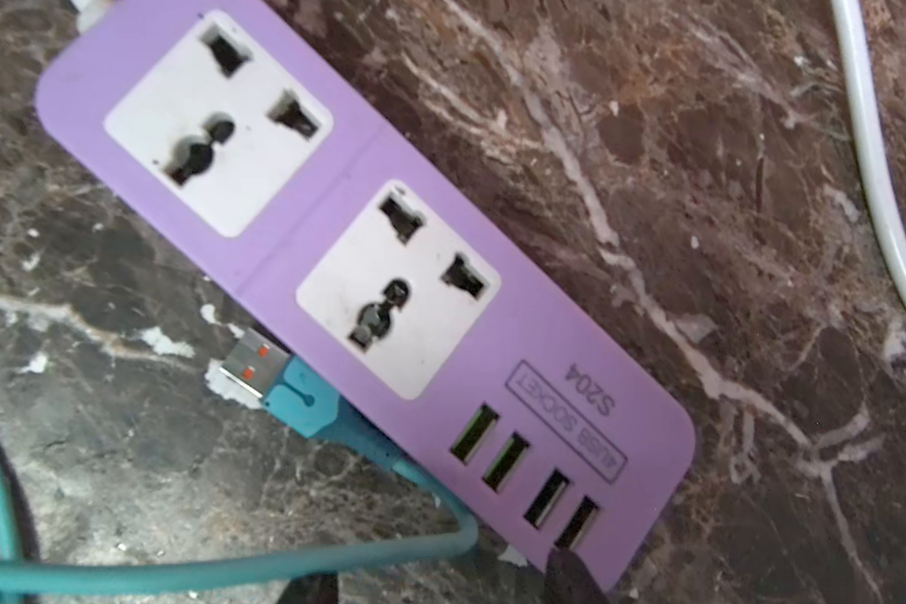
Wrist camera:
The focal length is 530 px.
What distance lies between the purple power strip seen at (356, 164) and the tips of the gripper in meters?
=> 0.078
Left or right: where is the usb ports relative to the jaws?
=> right
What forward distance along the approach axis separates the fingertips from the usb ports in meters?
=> 0.027
